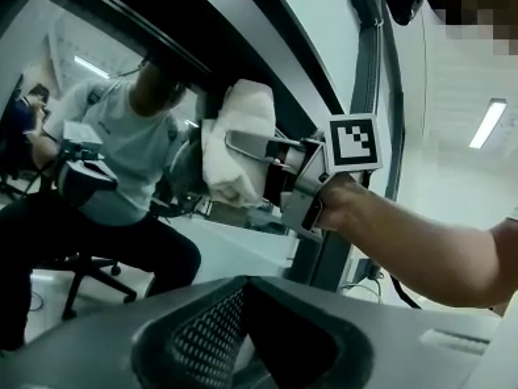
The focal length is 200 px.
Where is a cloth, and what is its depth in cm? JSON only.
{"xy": [234, 176], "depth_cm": 25.1}
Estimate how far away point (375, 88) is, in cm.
65.1
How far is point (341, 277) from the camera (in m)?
0.60
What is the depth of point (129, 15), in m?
0.17
